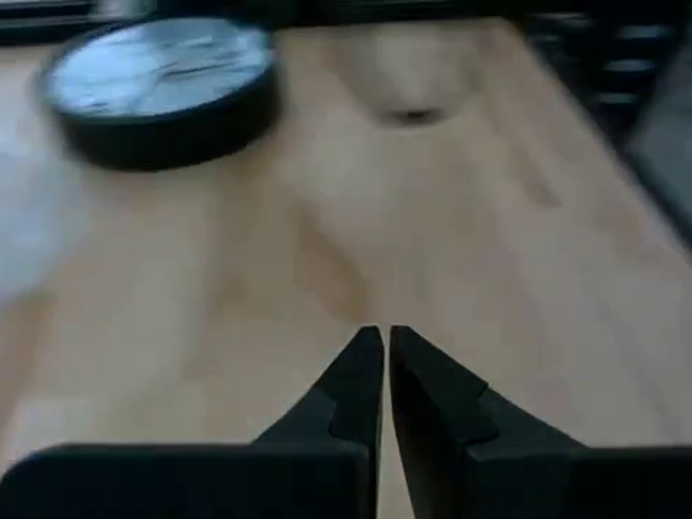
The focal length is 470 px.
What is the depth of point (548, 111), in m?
0.388
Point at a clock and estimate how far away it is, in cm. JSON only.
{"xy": [157, 88], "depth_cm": 35.6}
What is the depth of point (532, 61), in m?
0.446
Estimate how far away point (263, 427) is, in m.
0.217
